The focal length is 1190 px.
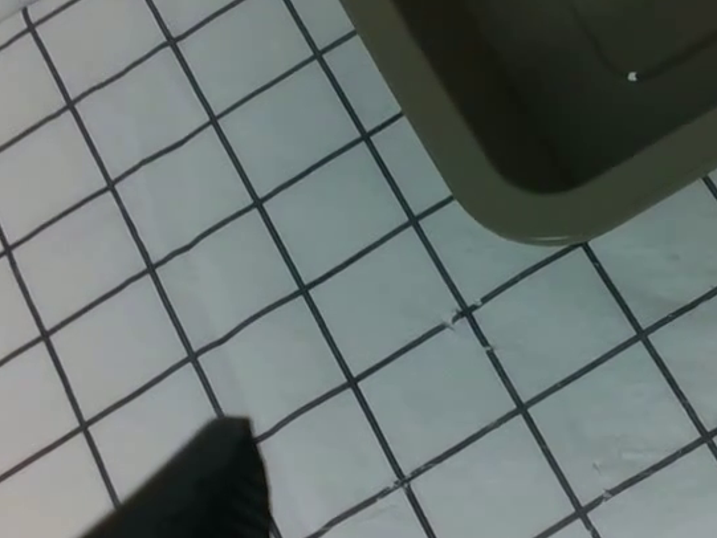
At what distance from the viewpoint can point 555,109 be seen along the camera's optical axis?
42.3 cm

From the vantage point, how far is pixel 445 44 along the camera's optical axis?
15.25 inches

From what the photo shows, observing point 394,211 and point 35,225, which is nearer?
point 394,211

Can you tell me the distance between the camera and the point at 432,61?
0.352m

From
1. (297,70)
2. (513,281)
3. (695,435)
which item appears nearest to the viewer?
(695,435)

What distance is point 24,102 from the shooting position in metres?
0.496

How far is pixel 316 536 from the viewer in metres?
0.418

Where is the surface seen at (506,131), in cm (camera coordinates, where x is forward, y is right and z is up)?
(38.5, 4.8, 4.5)

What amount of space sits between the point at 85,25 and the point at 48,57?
20 millimetres

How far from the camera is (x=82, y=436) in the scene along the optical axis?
1.491 feet

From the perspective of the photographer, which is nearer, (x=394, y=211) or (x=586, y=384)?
(x=586, y=384)

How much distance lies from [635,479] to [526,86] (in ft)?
0.473

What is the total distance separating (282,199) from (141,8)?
106 mm

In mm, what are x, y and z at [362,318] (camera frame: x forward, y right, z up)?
(430, 2, -18)

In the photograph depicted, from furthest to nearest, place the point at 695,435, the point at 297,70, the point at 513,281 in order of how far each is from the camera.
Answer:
the point at 297,70, the point at 513,281, the point at 695,435

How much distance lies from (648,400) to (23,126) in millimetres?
270

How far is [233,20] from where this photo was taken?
476mm

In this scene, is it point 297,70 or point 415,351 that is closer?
point 415,351

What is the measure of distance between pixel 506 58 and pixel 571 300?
0.094m

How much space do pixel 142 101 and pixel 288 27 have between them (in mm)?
65

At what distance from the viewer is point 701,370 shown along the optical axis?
38.9 centimetres

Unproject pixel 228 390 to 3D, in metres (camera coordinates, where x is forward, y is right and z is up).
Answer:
(0.440, -0.046, -0.043)

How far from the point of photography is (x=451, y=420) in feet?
1.350
